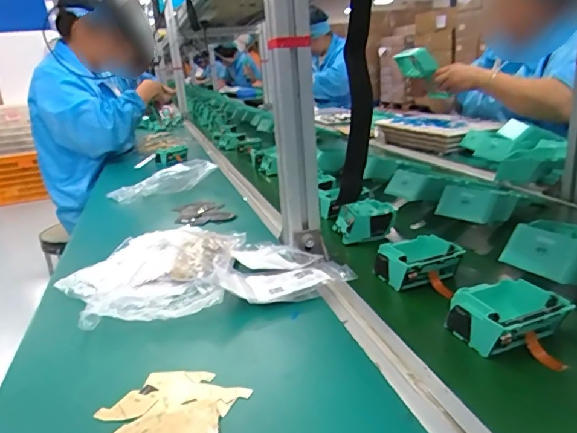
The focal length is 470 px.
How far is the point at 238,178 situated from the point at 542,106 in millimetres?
711

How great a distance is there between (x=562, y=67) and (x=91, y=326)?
3.620 ft

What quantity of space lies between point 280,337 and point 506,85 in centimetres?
109.3

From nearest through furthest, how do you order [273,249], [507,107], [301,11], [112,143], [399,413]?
1. [399,413]
2. [301,11]
3. [273,249]
4. [507,107]
5. [112,143]

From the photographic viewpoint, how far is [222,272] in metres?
0.509

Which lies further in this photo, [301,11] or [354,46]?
[301,11]

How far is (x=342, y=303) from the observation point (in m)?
0.478

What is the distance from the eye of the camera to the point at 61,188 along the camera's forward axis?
1423 millimetres

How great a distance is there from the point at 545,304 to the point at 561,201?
39.2cm

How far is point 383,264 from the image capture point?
0.521 m

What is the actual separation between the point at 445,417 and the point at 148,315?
287 mm

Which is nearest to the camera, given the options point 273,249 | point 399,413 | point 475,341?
point 399,413

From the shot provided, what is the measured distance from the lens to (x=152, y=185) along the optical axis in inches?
37.21

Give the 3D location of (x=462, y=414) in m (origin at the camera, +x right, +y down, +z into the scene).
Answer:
(0.120, 0.136, 0.322)

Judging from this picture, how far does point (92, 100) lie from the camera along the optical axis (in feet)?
4.446

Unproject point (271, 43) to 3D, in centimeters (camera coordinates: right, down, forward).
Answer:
(-1.9, -19.3, 52.3)

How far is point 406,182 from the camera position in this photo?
76.0cm

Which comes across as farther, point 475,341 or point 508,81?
point 508,81

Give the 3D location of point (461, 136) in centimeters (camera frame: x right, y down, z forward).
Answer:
(39.0, -18.1, 105.5)

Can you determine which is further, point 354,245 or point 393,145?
point 393,145

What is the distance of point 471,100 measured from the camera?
1364 mm

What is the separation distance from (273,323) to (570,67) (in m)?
0.947

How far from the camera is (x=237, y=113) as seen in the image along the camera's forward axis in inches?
83.91
